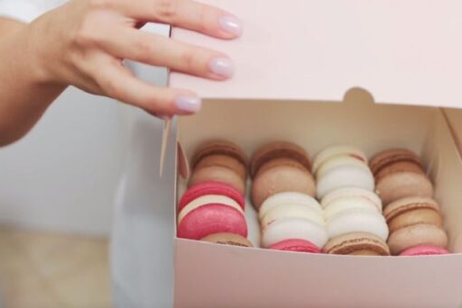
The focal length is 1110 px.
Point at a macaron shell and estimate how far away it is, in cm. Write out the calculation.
Location: (212, 221)
Edges: (178, 225), (244, 219)
Apparent size = sqrt((244 - 178)**2 + (225 - 219)**2) = 66 px
Actual size ~ 4.4 cm
Distance from the camera = focal length * actual size / apparent size = 1110 * 4.4 / 66 = 74.0 cm
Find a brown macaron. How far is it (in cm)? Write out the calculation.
Location: (357, 245)
Edges: (324, 245), (388, 247)
Apparent size = sqrt((388 - 324)**2 + (247 - 245)**2) = 64 px
Actual size ~ 4.2 cm
Distance from the camera = focal length * actual size / apparent size = 1110 * 4.2 / 64 = 72.8 cm
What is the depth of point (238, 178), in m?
0.791
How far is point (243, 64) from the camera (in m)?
0.657
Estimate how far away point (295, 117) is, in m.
0.811
